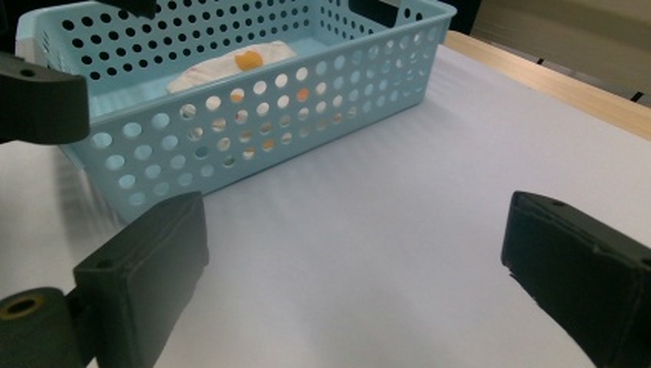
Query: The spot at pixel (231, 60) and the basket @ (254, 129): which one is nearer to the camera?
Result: The basket @ (254, 129)
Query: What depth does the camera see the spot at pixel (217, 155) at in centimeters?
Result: 21.7 cm
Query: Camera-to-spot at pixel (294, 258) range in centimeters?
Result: 20.1 cm
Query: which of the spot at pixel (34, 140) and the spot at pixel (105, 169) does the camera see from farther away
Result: The spot at pixel (105, 169)
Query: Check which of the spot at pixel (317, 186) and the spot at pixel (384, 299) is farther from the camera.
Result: The spot at pixel (317, 186)
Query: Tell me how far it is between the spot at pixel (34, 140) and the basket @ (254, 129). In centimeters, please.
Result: 13.6 cm
